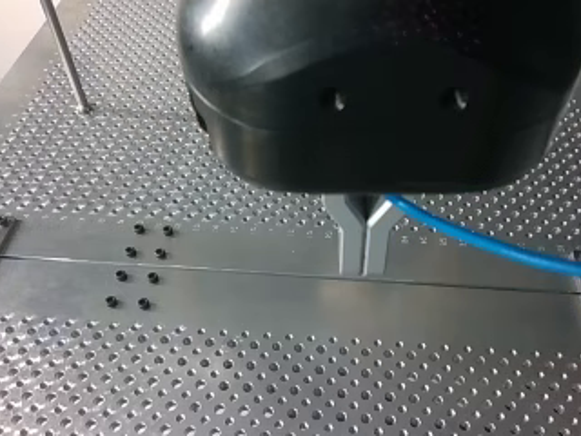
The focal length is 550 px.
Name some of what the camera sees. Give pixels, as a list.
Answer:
- blue cable [520,251]

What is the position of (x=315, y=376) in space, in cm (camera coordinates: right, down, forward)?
(2.1, 13.7, 47.0)

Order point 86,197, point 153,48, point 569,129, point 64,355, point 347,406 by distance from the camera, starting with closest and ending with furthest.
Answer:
point 347,406 → point 64,355 → point 86,197 → point 569,129 → point 153,48

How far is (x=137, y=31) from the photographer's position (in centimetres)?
85.0

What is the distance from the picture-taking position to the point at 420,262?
54.9 cm

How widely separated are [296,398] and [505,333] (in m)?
0.200

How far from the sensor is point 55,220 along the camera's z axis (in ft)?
1.961

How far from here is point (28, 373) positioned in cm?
48.0

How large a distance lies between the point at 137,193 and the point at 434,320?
0.348 metres

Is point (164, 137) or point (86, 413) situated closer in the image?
point (86, 413)

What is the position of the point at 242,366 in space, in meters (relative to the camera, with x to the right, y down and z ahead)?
(-0.042, 0.129, 0.479)

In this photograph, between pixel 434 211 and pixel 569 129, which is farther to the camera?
pixel 569 129

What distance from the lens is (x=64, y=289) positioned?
538 millimetres

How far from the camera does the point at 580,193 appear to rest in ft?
1.992

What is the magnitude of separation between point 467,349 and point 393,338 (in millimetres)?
67

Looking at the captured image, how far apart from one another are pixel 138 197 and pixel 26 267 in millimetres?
132

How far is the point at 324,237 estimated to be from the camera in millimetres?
574

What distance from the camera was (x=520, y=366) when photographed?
1.543ft
